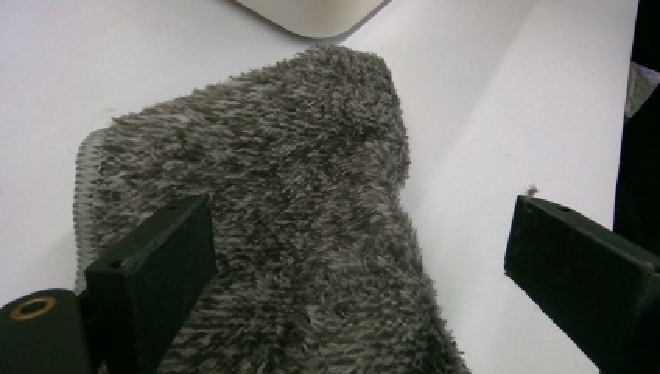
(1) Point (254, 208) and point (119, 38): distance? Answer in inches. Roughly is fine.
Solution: It comes to 6 in.
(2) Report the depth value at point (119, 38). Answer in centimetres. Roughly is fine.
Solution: 20 cm or so.
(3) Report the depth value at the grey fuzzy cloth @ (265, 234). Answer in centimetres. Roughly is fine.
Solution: 11 cm or so.
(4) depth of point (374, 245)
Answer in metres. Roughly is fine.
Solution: Somewhere near 0.10 m.
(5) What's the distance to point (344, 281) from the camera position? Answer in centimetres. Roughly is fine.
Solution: I'd estimate 10 cm.
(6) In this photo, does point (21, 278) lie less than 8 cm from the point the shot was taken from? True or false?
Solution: False
